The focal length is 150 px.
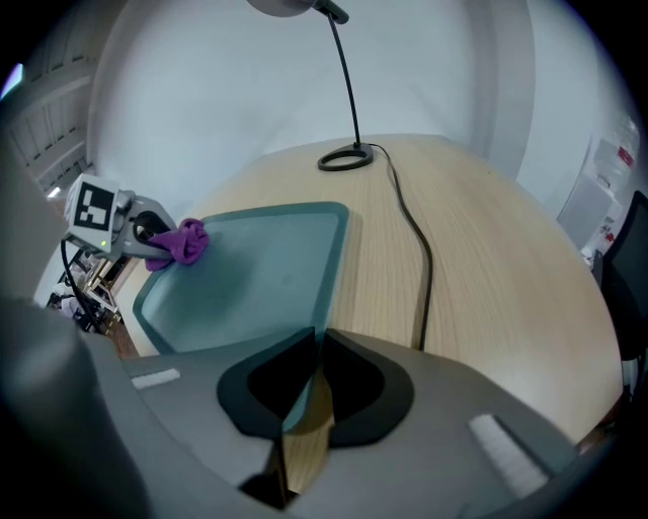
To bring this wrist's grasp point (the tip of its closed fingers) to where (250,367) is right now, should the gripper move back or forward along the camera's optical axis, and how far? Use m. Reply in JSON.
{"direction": "back", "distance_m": 0.052}

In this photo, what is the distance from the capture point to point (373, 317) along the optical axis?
0.359 ft

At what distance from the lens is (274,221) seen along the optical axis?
0.223 meters

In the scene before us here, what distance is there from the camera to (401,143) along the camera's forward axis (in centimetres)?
41.5

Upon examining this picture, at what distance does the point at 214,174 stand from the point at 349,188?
1.185 m

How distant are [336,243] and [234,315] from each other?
0.132 metres

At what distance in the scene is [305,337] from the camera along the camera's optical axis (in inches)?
3.62

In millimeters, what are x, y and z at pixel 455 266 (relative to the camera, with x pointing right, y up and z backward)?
(123, -7, -118)

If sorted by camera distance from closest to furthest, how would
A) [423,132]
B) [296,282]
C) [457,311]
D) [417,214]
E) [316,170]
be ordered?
[457,311]
[296,282]
[417,214]
[316,170]
[423,132]

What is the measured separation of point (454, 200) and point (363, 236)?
16.0 cm

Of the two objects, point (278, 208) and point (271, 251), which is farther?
point (278, 208)

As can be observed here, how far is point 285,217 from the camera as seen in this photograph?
0.736ft

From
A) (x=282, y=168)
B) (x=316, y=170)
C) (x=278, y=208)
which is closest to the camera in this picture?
(x=278, y=208)

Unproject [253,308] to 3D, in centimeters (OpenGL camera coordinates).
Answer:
(-7.0, -5.0, -13.9)

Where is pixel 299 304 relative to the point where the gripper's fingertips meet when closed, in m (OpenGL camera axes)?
(-0.016, 0.010, -0.029)

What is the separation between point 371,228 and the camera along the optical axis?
174 mm

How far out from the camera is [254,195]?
0.326m

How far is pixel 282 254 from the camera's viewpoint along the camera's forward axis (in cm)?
17.0

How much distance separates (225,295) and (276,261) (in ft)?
0.233

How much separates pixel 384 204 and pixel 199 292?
27.1 cm

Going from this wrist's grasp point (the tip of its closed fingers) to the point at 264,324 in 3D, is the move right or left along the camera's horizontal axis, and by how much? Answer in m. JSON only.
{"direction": "left", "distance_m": 0.048}

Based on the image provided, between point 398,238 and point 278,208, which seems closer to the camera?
point 398,238

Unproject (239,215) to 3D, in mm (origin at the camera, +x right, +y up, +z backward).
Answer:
(-160, 80, -260)

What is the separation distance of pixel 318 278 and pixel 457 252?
0.143 m

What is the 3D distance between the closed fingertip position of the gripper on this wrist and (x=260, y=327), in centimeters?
5.8

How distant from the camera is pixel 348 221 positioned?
7.47 inches

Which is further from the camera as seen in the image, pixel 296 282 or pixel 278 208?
pixel 278 208
